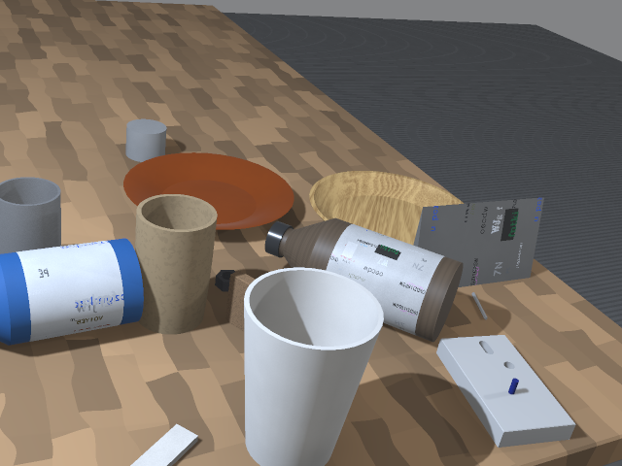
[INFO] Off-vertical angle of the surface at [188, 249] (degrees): 0°
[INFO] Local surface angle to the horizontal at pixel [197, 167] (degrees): 24°
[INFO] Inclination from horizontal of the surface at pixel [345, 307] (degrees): 83°
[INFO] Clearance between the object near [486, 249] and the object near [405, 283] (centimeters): 1.8 centimetres
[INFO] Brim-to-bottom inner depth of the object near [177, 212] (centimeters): 9.1 centimetres
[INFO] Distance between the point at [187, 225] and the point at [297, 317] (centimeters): 14.8 centimetres
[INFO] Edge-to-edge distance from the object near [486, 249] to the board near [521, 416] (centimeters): 8.4 centimetres
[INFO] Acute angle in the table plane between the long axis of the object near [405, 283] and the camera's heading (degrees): 69°
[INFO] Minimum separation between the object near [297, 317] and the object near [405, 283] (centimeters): 11.1 centimetres
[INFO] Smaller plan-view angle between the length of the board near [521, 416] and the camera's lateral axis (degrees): 74°
